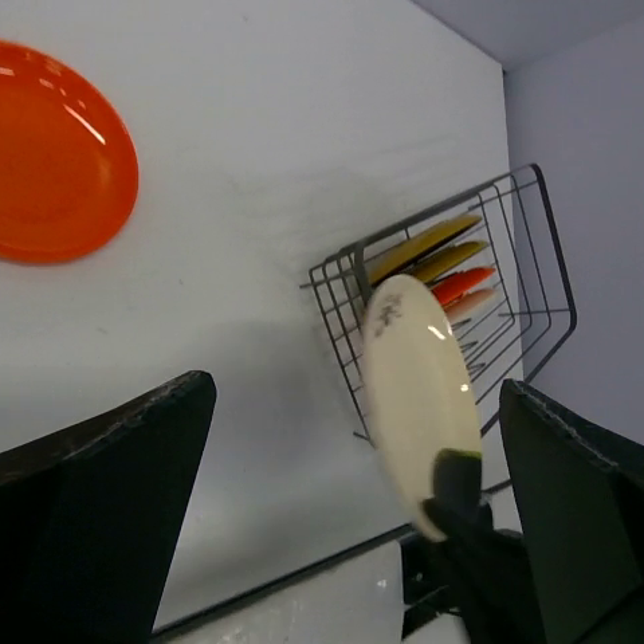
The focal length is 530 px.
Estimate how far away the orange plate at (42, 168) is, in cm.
38.2
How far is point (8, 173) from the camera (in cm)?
36.1
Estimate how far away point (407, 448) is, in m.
0.29
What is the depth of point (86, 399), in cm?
39.1
